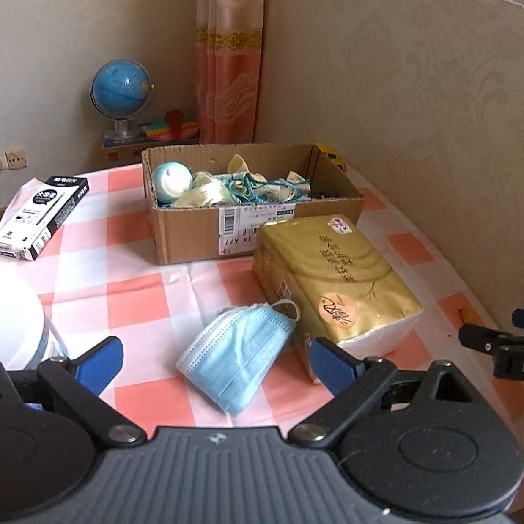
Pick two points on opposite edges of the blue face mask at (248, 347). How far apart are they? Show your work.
Physical size ≈ 5.3 cm
Edge pixels: (215, 319), (270, 366)
Apparent size = √((270 - 215)² + (366 - 319)²) = 72 px
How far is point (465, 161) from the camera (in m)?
0.286
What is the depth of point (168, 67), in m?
1.017
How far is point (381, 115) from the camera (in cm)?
41.2
